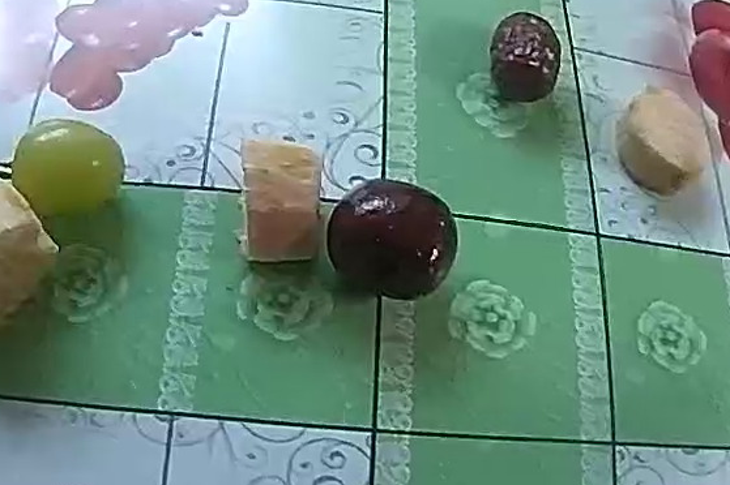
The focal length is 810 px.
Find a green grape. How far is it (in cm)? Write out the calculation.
Position in the image: (65, 167)
Endpoints: (66, 120), (66, 213)
Span in the image = 213 - 120 = 93 px
Real span ≈ 2.2 cm
Distance from the camera = focal length × real span / span in the image = 810 × 2.2 / 93 = 19.2 cm
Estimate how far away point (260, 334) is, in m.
0.191
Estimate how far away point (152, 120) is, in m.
0.210
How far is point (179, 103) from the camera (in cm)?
21.3
